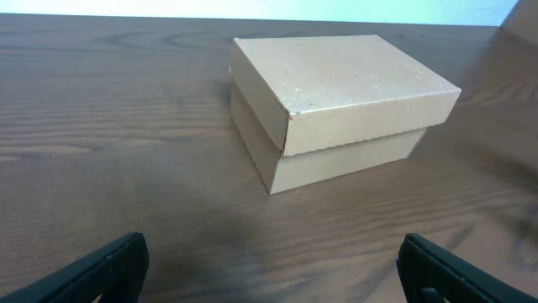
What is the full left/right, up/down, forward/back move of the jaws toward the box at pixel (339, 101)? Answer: 55 mm right; 12 mm up; 144 mm forward
